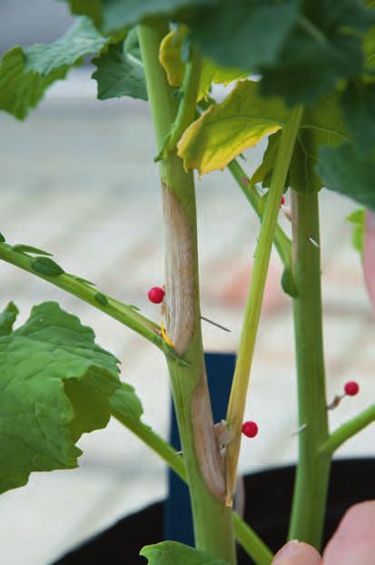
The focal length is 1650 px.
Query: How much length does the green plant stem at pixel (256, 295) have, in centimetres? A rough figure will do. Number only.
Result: 12
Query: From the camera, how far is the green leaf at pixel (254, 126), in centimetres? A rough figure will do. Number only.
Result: 50
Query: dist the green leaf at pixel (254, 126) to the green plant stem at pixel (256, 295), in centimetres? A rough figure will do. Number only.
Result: 5
